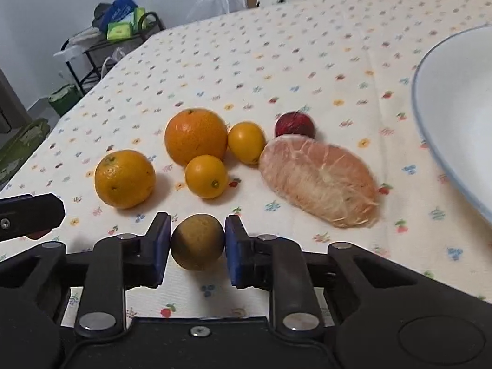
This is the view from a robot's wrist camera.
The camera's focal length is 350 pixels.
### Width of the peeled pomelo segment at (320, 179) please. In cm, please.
Approximately 3.7 centimeters.

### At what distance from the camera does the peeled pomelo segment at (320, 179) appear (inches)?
About 6.6 inches.

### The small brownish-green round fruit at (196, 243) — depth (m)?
Approximately 0.123 meters.

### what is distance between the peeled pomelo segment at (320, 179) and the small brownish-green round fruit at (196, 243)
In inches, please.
I get 3.1 inches.

